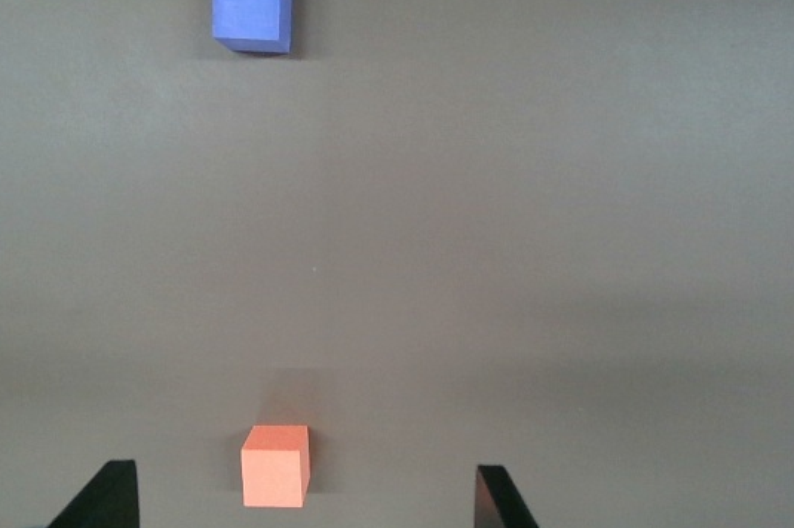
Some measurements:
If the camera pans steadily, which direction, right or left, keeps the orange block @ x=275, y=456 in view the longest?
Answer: Left
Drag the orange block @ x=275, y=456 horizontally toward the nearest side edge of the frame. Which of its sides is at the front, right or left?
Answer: Left
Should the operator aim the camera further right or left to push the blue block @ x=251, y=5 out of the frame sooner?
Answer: Right
